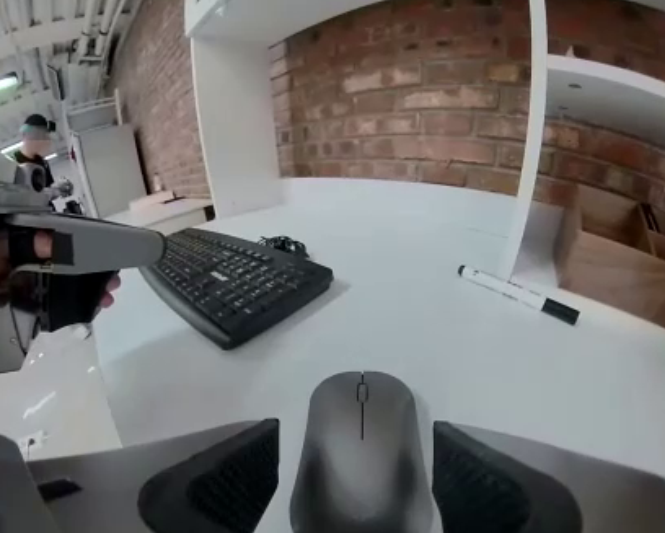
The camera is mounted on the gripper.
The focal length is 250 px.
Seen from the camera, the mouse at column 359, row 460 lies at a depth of 0.087 m.
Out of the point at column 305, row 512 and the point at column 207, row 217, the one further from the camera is the point at column 207, row 217.
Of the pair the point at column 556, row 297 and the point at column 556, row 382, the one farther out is the point at column 556, row 297.
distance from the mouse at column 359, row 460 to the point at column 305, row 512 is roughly 0.032 m
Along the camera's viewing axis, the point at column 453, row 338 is 0.189 m out.
